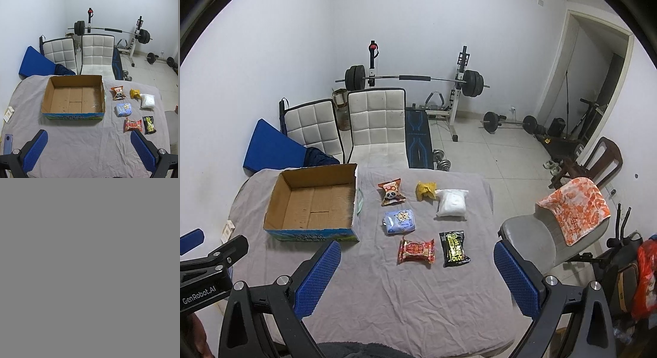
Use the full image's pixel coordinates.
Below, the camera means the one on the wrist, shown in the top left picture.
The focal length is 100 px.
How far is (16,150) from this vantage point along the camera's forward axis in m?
0.059

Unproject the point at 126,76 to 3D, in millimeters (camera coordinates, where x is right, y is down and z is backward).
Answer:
(651, -224, -1639)

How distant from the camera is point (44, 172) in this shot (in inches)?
12.64

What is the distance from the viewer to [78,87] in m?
0.651

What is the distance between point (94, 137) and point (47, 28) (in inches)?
50.03

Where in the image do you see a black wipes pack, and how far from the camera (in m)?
(149,124), 0.467 m

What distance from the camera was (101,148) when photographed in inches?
16.48

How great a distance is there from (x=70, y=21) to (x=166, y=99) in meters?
2.385

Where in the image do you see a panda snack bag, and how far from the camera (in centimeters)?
(118, 92), 59.6 centimeters

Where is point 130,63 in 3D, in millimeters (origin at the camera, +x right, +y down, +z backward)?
(890, -572, -1995)

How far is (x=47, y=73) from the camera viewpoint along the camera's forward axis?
0.948 m

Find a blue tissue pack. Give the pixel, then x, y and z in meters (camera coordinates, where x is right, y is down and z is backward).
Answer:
(124, 109), at (0.198, 0.111, -0.530)

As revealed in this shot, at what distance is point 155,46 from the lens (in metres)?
1.980

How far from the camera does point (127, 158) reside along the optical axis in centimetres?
37.5

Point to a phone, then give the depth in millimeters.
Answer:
[7,144], 376 millimeters

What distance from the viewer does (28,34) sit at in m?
0.678

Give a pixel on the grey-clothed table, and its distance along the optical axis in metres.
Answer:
[71,144], 0.427 metres

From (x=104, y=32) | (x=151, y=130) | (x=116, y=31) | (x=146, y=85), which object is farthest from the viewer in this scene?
(x=104, y=32)

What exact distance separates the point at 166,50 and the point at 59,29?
2626mm

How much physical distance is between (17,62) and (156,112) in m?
1.069

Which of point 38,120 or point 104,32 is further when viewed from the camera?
point 104,32

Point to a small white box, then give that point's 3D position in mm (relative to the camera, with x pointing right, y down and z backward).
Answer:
(9, 114), at (-523, 146, -484)

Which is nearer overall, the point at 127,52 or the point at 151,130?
the point at 151,130
